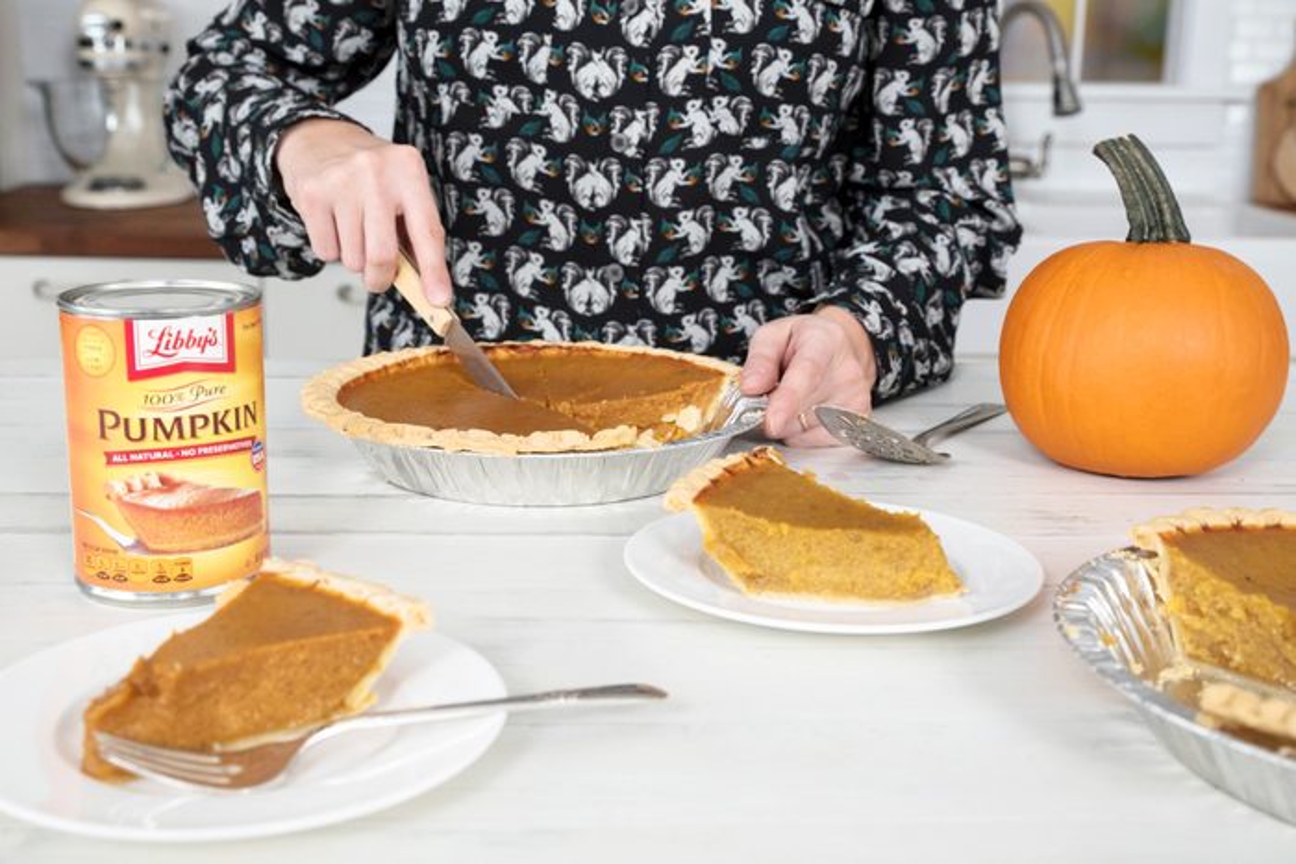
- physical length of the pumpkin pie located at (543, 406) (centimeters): 21.5
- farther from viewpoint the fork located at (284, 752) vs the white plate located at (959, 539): white plate
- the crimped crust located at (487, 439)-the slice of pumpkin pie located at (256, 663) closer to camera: slice of pumpkin pie
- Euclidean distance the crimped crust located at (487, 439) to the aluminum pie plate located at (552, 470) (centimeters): 3.4
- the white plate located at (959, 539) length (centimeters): 17.6
